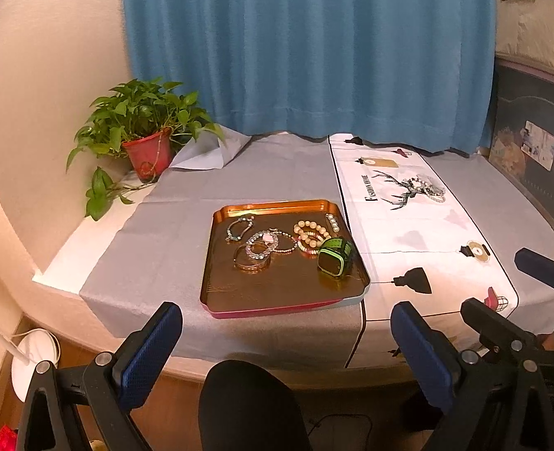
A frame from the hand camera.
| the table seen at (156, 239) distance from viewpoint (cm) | 47.8 |
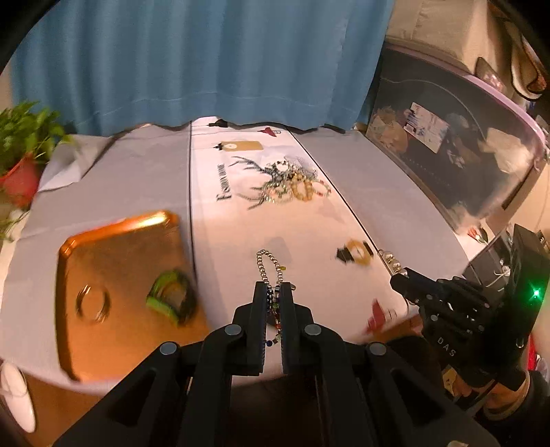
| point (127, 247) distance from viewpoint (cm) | 28.7 |
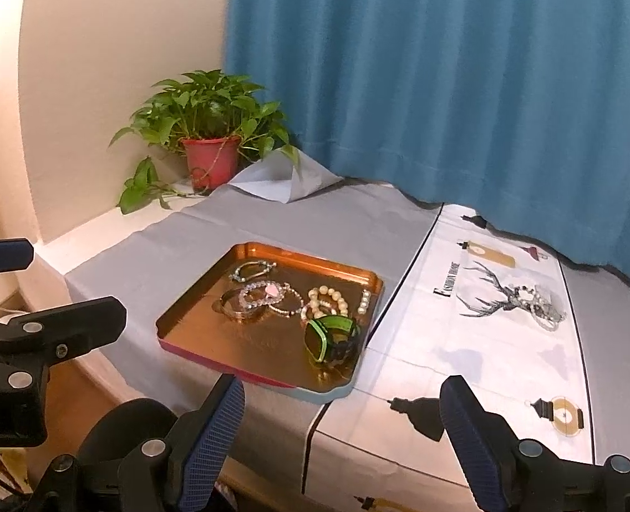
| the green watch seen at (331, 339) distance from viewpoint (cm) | 36.1 |
